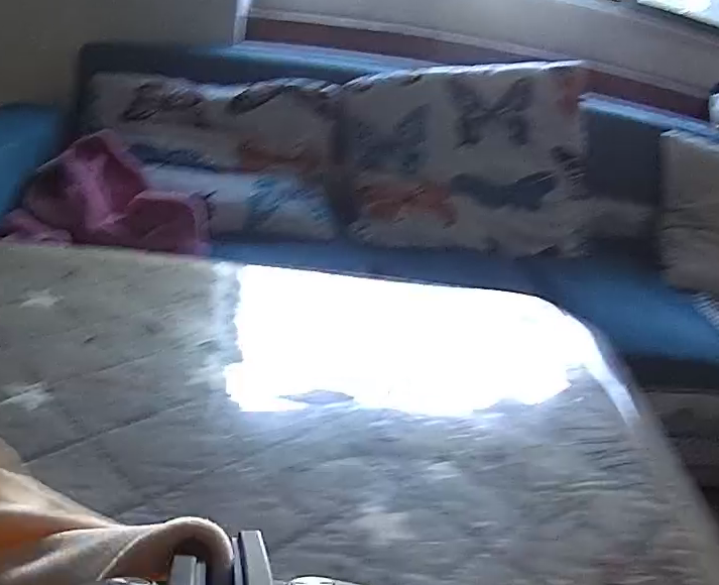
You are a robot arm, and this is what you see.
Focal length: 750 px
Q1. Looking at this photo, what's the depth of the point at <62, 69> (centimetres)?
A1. 184.8 centimetres

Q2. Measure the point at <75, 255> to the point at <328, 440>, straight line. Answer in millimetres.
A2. 283 millimetres

